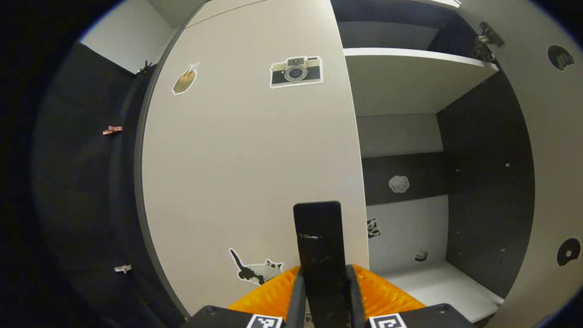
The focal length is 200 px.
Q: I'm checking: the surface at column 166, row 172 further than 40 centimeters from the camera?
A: no
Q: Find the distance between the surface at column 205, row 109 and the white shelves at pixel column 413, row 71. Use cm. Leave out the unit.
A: 28.7
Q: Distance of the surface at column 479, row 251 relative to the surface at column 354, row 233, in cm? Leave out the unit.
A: 34.1
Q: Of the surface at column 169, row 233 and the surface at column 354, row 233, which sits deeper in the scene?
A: surface at column 169, row 233
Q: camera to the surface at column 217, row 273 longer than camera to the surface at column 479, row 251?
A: no
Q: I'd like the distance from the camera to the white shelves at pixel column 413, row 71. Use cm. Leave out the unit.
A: 22.2
